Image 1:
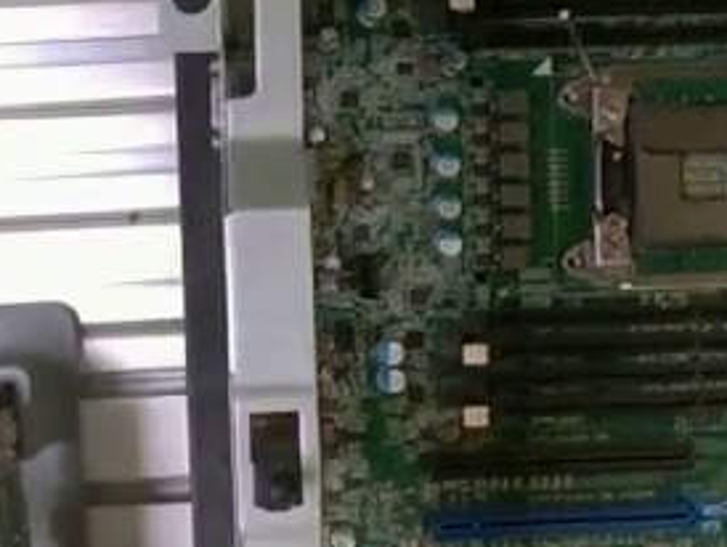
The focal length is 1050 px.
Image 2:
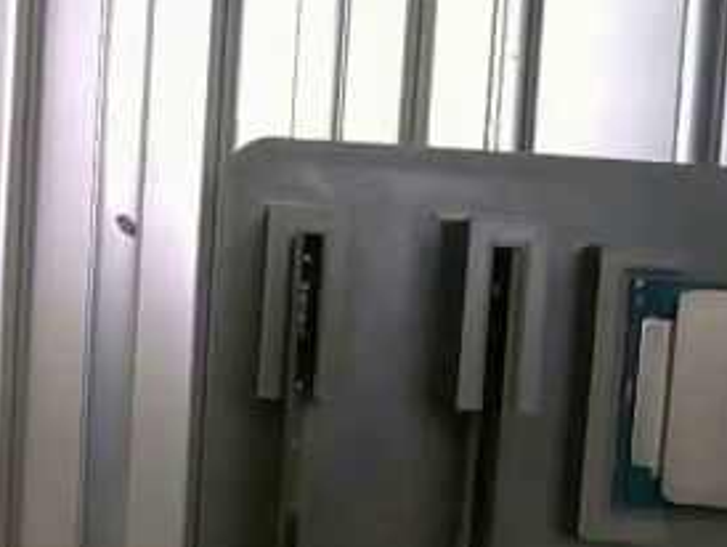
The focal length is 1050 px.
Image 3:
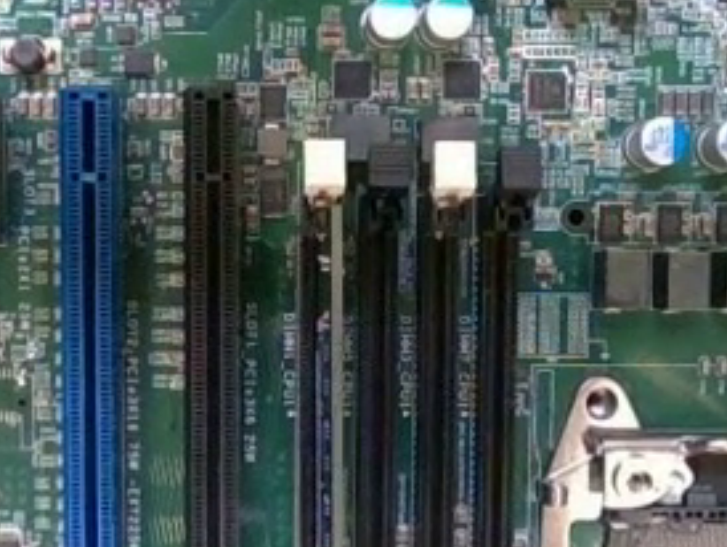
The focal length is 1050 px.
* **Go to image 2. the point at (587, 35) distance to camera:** 22.6 centimetres
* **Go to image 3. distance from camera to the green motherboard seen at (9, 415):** 17.7 centimetres
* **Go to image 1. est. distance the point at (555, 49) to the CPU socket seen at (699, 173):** 6.5 centimetres
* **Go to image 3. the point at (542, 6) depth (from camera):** 18.6 centimetres
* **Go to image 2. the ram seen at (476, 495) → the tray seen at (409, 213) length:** 5.7 centimetres
